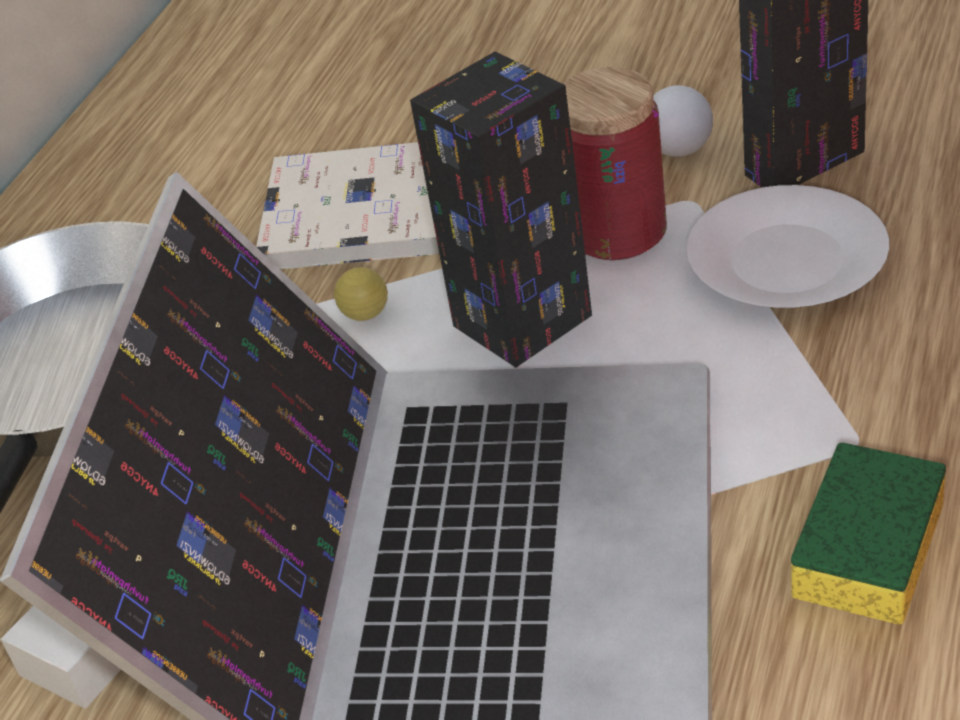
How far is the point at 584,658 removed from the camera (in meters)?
0.930

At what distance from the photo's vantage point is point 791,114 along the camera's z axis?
121.5cm

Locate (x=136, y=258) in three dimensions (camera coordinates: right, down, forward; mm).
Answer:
(-208, -62, 981)

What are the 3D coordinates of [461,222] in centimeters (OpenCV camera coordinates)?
(-1.3, -9.3, 109.3)

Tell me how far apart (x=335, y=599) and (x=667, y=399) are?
26.3cm

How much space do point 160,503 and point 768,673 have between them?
357 mm

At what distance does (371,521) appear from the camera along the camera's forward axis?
1035mm

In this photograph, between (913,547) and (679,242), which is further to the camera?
(679,242)

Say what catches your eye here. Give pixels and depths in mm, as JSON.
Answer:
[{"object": "book", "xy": [347, 207], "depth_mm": 1292}, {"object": "plate", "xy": [787, 246], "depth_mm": 1199}]

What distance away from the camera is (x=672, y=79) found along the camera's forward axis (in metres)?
1.400

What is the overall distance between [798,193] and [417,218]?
294 mm

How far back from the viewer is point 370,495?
3.452ft

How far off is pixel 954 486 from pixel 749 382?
159 millimetres

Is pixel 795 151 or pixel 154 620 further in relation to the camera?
pixel 795 151

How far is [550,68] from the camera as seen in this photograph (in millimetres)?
1441

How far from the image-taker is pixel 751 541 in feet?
3.268

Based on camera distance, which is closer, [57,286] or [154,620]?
[154,620]

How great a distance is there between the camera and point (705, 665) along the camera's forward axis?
91.5 cm
